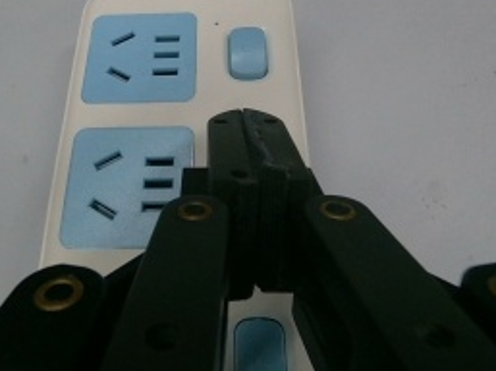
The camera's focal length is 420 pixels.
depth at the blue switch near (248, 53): 5.0 inches
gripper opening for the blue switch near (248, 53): 0.5 inches
